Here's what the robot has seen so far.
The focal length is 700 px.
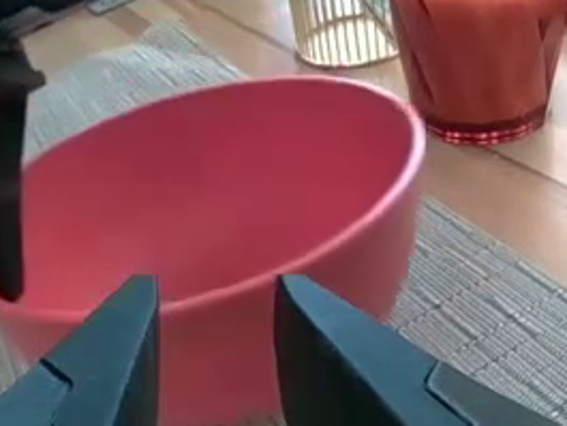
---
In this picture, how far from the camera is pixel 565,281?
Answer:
0.280 m
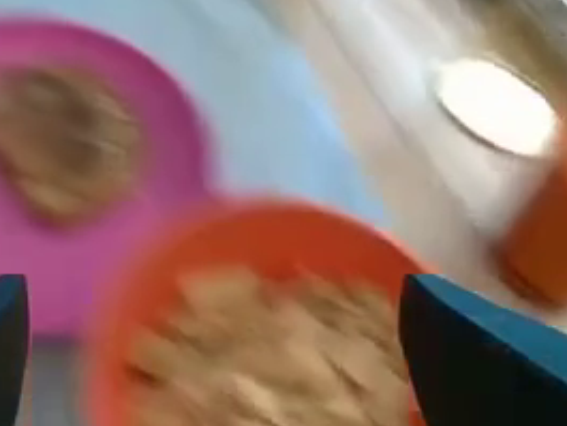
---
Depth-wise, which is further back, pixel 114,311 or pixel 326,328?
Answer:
pixel 326,328
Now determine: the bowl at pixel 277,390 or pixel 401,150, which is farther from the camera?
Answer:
pixel 401,150
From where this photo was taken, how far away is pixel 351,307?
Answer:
0.301 m
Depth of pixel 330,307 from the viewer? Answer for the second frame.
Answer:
0.300 m
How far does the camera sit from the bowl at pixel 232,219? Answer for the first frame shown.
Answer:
0.294 m
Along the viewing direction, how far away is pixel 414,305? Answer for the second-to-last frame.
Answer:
0.282 m
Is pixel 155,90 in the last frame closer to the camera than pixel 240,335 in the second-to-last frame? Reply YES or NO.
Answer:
NO
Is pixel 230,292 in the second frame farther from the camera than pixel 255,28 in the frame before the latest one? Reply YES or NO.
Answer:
NO
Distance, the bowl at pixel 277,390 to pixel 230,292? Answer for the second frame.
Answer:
0.052 m
